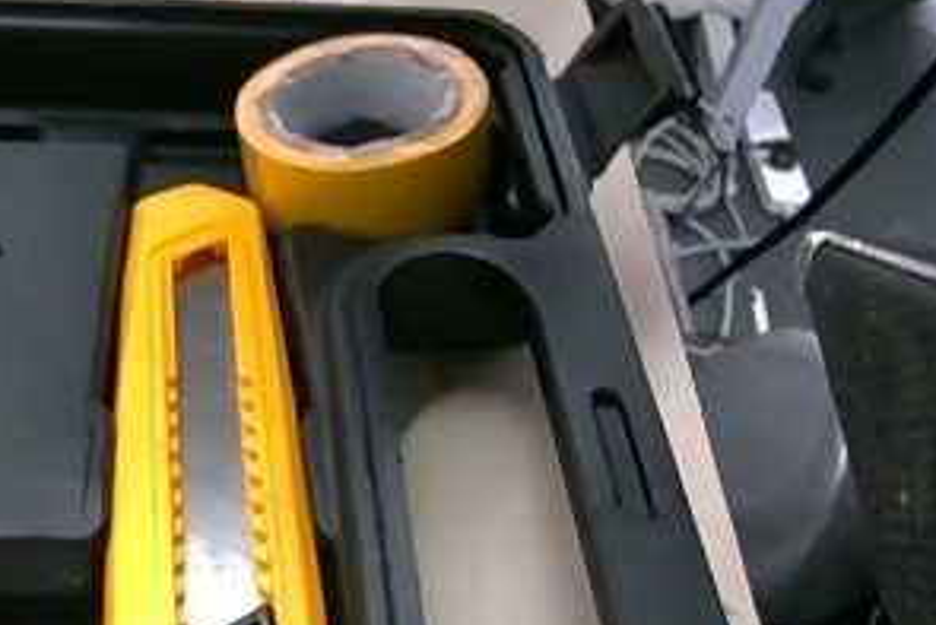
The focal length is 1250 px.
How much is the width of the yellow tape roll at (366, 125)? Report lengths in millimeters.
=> 44 mm
